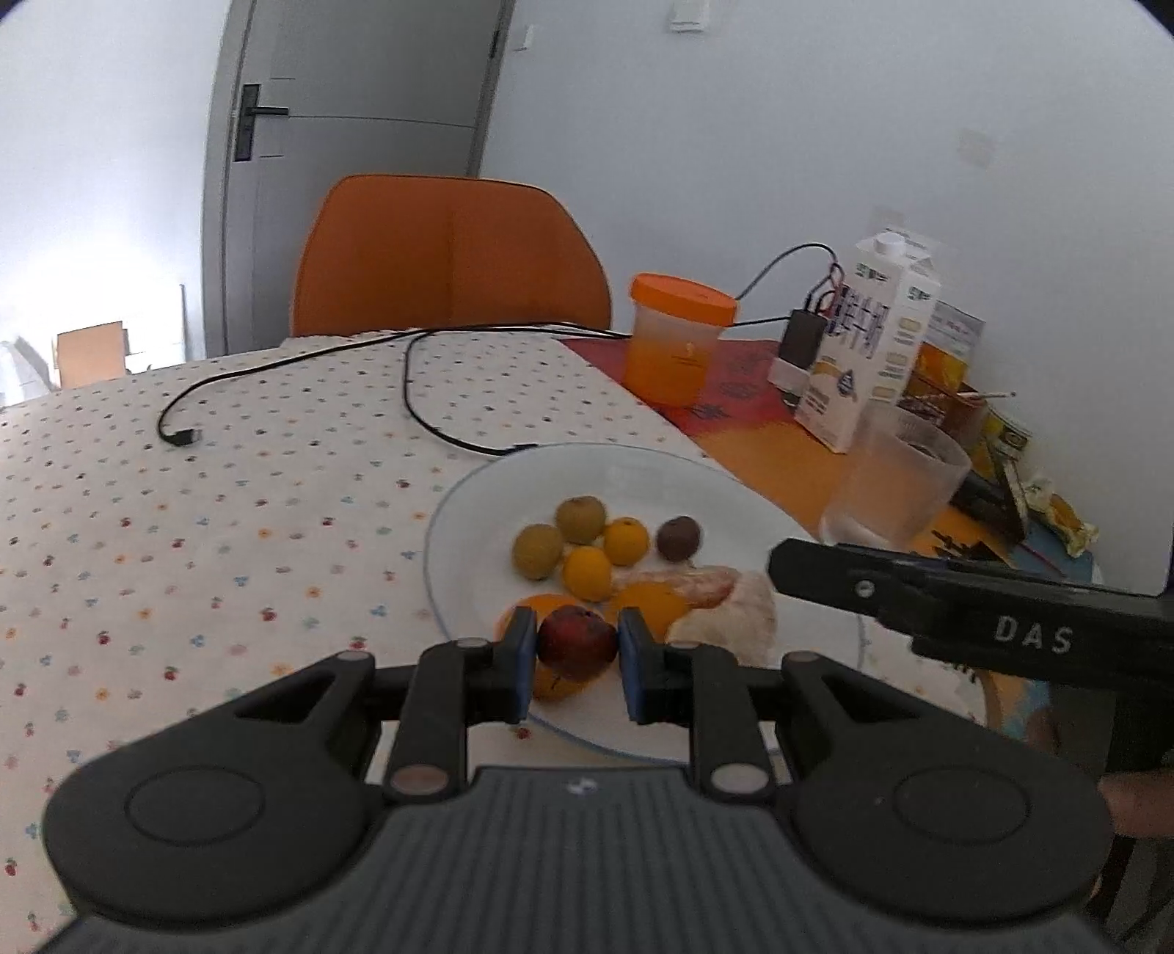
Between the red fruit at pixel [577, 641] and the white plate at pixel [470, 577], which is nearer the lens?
The red fruit is closer to the camera.
